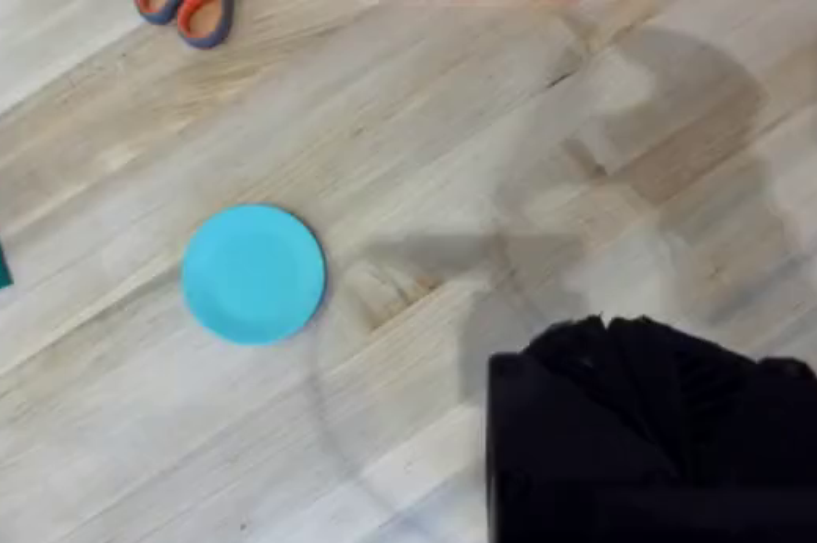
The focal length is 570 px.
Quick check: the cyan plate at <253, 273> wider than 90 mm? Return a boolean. True
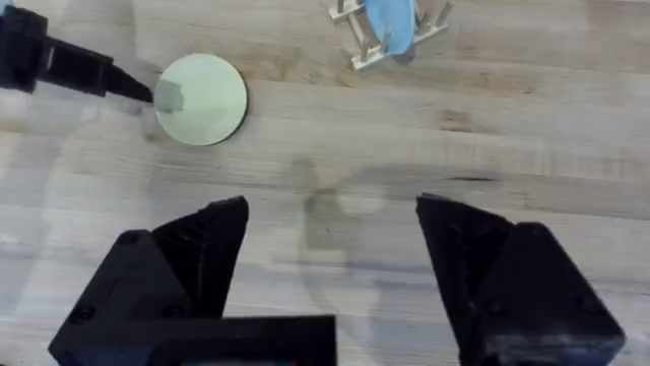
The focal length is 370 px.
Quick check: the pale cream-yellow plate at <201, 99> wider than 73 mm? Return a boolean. True
